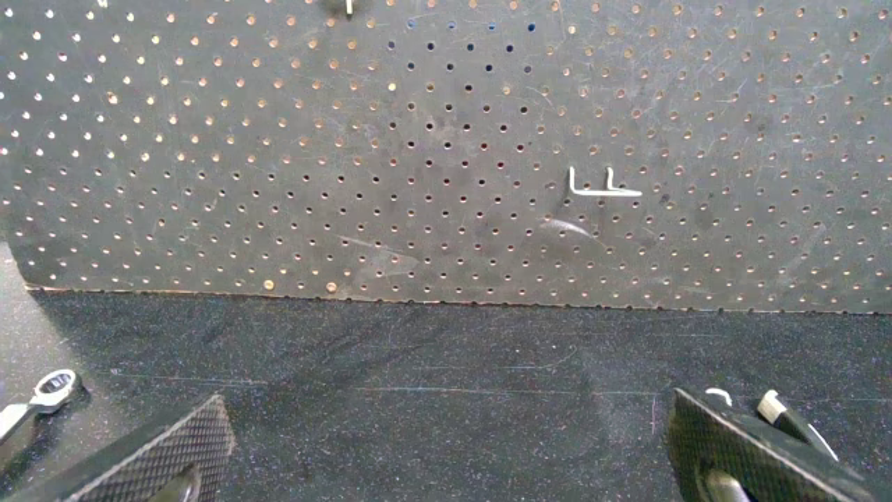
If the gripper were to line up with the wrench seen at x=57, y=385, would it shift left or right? left
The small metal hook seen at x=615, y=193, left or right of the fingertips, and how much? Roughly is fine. right: 12 cm
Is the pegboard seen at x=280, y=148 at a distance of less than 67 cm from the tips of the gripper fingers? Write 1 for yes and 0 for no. 1
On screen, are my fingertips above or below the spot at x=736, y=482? above
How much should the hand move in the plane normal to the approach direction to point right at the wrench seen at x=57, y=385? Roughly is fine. left: 26 cm and down: 13 cm
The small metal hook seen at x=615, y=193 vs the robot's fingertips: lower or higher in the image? higher
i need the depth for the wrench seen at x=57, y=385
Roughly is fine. approx. 29 cm
